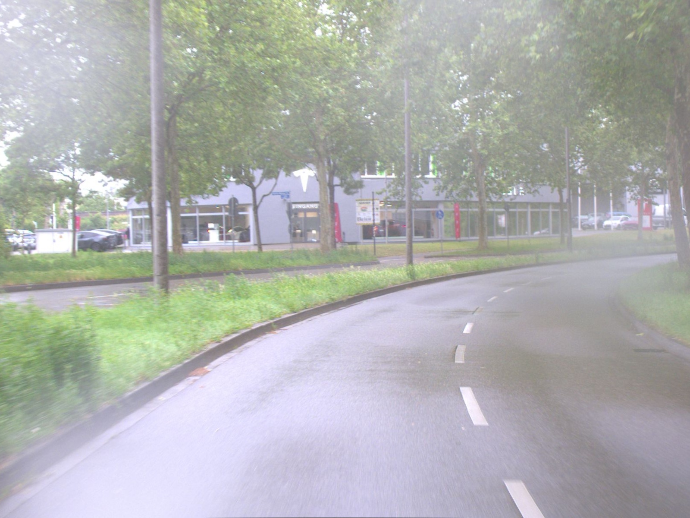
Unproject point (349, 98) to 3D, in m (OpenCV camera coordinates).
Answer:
(0.21, -7.07, 65.46)

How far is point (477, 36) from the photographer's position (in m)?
36.8

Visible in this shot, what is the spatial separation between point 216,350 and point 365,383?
9.38 ft

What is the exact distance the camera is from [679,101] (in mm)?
39752

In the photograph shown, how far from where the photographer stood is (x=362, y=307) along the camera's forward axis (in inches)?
1306

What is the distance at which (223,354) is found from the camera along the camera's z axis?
58.8ft

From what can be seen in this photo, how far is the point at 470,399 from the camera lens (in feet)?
47.9

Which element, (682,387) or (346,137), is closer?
(682,387)

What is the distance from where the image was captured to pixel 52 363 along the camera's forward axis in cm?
1049

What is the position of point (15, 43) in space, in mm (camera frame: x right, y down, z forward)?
(-8904, -5790, 39826)

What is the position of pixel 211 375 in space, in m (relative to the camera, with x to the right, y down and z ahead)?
(-1.48, 1.29, 16.44)

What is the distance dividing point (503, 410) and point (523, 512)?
17.0ft

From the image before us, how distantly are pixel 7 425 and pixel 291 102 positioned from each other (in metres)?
51.7

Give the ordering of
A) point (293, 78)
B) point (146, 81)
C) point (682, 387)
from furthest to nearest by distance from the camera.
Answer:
point (293, 78)
point (146, 81)
point (682, 387)

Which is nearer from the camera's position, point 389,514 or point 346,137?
point 389,514

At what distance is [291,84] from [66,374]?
4573cm

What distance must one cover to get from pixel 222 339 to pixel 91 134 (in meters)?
33.4

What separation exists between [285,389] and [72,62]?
86.2ft

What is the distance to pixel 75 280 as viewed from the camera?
42.5 meters

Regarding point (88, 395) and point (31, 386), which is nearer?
point (31, 386)

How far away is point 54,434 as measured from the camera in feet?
32.8

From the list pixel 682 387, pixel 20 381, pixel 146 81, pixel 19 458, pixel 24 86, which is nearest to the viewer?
pixel 19 458

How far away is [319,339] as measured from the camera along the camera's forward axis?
22.5 meters
